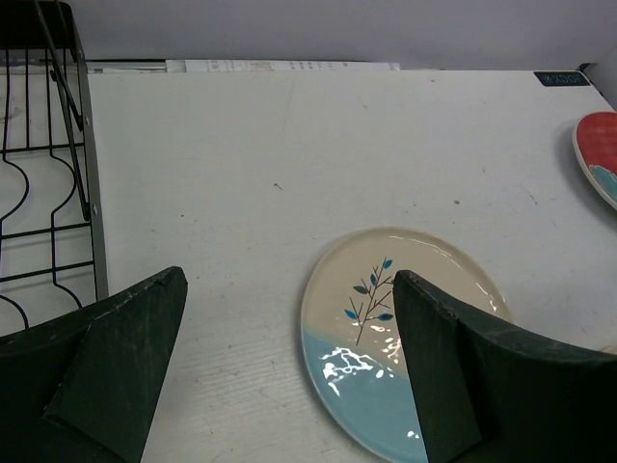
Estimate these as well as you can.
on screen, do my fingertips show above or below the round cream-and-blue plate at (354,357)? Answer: above
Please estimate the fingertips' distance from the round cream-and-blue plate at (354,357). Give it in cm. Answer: about 18.7cm
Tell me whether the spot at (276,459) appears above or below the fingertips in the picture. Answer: below
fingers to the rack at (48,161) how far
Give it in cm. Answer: about 30.1cm
